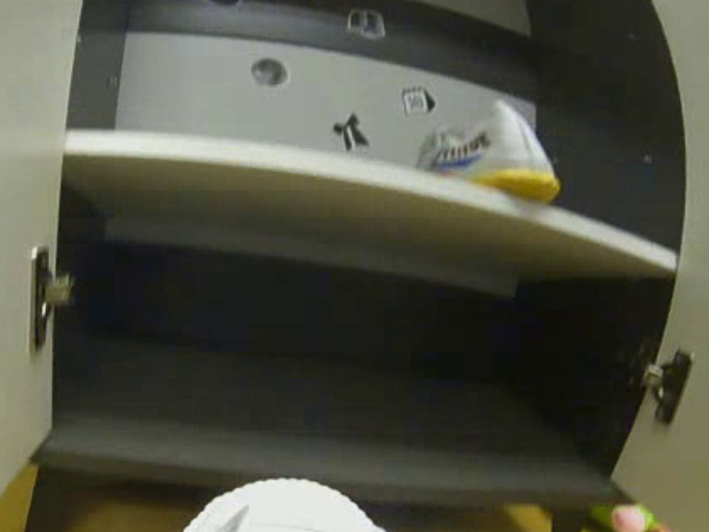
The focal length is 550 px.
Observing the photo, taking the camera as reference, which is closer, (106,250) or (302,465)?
(302,465)

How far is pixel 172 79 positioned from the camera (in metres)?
0.56

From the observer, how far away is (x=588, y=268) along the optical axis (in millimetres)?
479

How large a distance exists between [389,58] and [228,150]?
0.39 meters

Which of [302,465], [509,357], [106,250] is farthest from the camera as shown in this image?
[509,357]

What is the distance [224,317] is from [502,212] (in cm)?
35.4

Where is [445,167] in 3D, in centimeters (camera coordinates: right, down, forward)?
(7.8, -9.3, 43.4)

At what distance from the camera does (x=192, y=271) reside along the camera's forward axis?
1.844ft

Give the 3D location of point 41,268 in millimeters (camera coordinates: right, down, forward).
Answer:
(-173, -5, 268)

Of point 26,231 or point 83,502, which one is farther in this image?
point 83,502

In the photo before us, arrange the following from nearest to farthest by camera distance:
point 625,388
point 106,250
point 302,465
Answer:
point 302,465
point 625,388
point 106,250

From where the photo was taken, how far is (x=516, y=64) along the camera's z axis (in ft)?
2.12

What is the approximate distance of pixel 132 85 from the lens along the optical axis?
543mm

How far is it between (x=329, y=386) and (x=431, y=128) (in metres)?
0.37

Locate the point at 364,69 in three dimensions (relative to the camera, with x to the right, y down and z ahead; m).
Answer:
(0.031, -0.263, 0.605)

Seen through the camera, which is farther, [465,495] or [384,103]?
[384,103]

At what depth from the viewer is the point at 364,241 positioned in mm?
563

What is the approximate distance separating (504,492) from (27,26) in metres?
0.44

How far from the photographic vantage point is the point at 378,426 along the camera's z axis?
0.43 m

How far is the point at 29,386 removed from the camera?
0.26m

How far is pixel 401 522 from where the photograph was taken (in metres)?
0.48

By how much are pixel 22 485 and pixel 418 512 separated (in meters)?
0.41

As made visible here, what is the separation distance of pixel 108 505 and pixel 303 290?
0.33 metres
